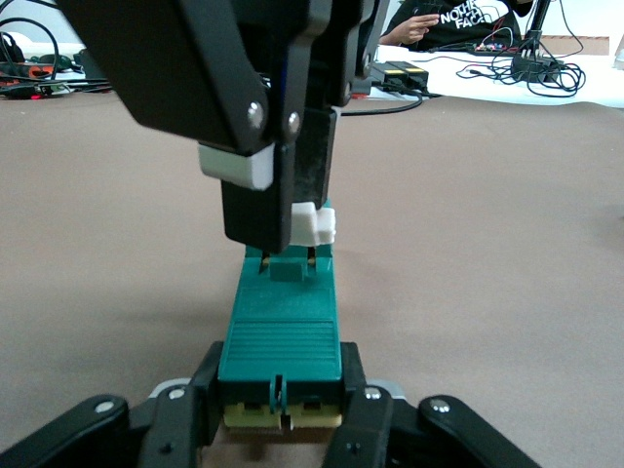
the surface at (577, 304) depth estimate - 202 millimeters.
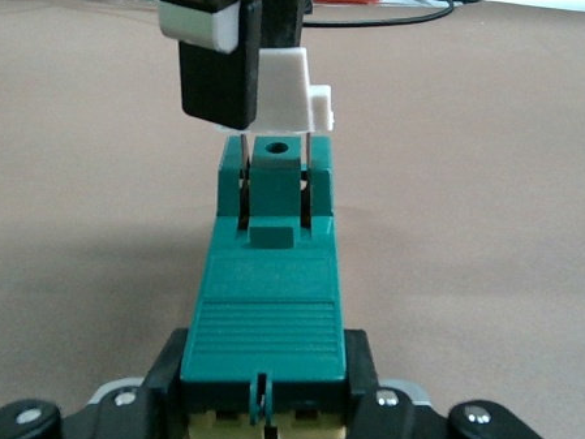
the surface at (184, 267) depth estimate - 209 millimeters.
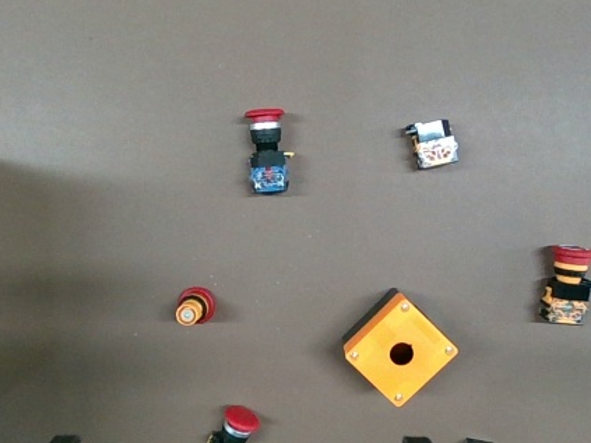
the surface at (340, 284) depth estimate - 546 millimeters.
